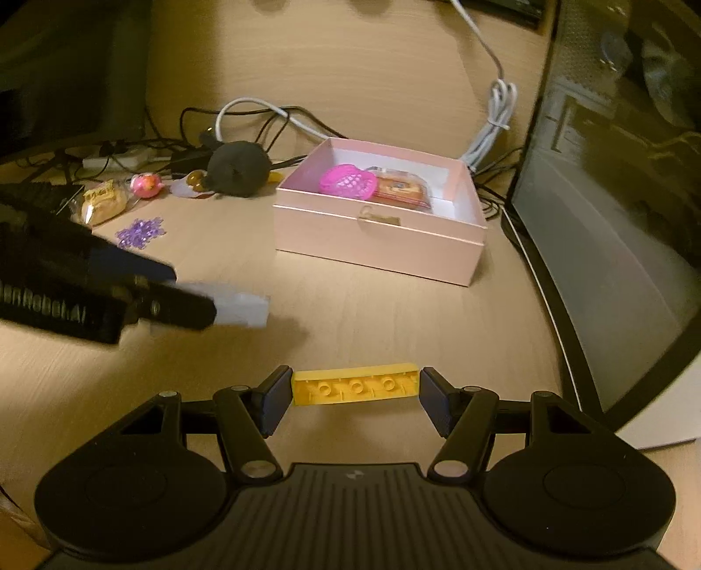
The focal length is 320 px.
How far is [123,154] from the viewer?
0.471 m

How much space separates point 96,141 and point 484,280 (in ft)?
1.868

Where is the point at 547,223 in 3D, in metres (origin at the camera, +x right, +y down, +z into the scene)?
(0.203, -0.081, 0.293)

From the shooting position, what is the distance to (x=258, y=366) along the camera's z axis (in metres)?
0.226

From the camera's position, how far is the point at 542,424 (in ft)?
0.225

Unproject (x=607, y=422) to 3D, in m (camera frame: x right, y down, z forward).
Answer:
(0.166, 0.077, 0.157)

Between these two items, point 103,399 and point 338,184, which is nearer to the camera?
point 103,399

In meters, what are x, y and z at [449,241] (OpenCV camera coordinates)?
(0.086, -0.053, 0.278)

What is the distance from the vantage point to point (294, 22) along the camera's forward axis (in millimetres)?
345

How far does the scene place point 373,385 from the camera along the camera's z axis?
13.7 cm

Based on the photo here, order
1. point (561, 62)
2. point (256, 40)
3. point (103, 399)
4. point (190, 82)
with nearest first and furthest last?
1. point (103, 399)
2. point (561, 62)
3. point (256, 40)
4. point (190, 82)

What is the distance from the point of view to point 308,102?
431 millimetres

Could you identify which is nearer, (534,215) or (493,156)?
(534,215)

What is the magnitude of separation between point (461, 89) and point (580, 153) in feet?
0.732

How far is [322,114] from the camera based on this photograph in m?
0.441

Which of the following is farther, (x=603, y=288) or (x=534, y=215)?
(x=534, y=215)

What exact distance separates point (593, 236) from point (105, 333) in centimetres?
31.7

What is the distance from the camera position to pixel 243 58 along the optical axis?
1.275 feet

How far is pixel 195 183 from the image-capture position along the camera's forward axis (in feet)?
1.331

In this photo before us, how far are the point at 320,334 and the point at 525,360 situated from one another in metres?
0.170

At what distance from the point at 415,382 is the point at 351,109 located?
16.98 inches

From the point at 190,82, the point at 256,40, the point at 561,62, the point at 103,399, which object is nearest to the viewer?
the point at 103,399

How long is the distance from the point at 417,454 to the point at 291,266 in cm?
19.8
